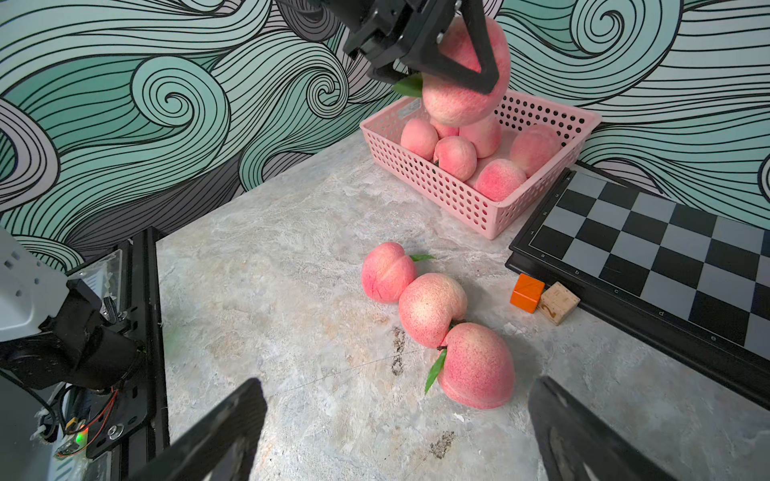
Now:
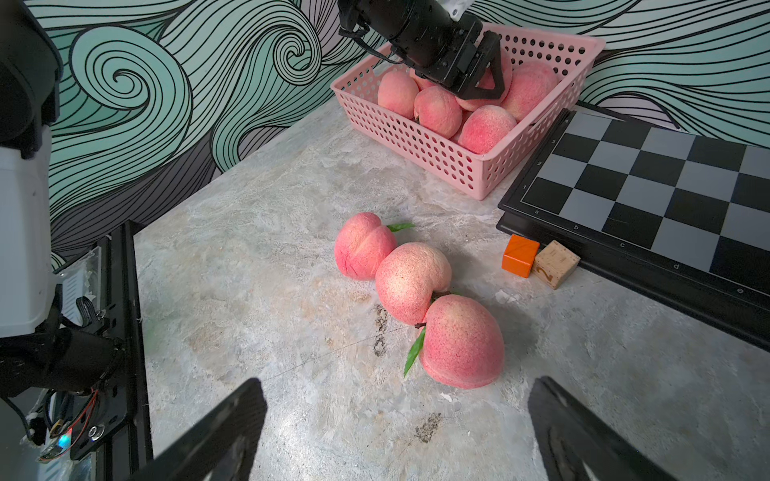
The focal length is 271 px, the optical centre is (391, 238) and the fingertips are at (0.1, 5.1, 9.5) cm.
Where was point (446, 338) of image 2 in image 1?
[466, 360]
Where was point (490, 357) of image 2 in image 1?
[504, 380]
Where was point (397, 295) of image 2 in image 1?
[421, 319]
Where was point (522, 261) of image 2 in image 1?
[530, 298]
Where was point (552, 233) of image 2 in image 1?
[555, 276]
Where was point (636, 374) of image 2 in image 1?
[627, 406]
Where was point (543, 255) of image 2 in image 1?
[548, 294]
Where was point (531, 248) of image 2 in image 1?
[538, 287]
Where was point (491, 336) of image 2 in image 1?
[505, 361]
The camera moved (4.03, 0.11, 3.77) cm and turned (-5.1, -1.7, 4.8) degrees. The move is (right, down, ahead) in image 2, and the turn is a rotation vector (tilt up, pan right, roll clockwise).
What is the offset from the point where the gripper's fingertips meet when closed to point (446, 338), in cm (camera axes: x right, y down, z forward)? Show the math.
Same point in image 1: (466, 360)
Lens distortion: small
Corrected for the turn = (466, 360) rotated by (5.1, 1.7, -4.8) degrees = (481, 326)
Parallax in x = 481 - 446 = 35 px
Pixels from centre = 481 - 391 = 90 px
Depth = (focal length * move right - pixels from centre * move ahead) / parallax = (271 * 4.03 - 90 * 3.77) / 35 = (1092.13 - 339.3) / 35 = 752.83 / 35 = 21.5 cm
Right of the camera: about 4.3 cm
Down from the camera: about 7.5 cm
Offset = (right, down, depth) - fingertips = (4.3, 7.5, 21.5) - (0.1, 5.1, 9.5) = (4.2, 2.4, 12.0) cm
Is that point where the fingertips would close? no
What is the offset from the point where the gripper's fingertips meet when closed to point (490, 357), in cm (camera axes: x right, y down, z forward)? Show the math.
Same point in image 1: (504, 380)
Lens distortion: small
Corrected for the turn = (504, 380) rotated by (5.1, 1.7, -4.8) degrees = (519, 342)
Parallax in x = 519 - 490 = 29 px
Pixels from centre = 519 - 391 = 128 px
Depth = (focal length * move right - pixels from centre * move ahead) / parallax = (271 * 4.03 - 128 * 3.77) / 29 = (1092.13 - 482.56) / 29 = 609.57 / 29 = 21.0 cm
Right of the camera: about 7.6 cm
Down from the camera: about 8.6 cm
Offset = (right, down, depth) - fingertips = (7.6, 8.6, 21.0) - (0.1, 5.1, 9.5) = (7.5, 3.5, 11.5) cm
Is that point where the fingertips would close? no
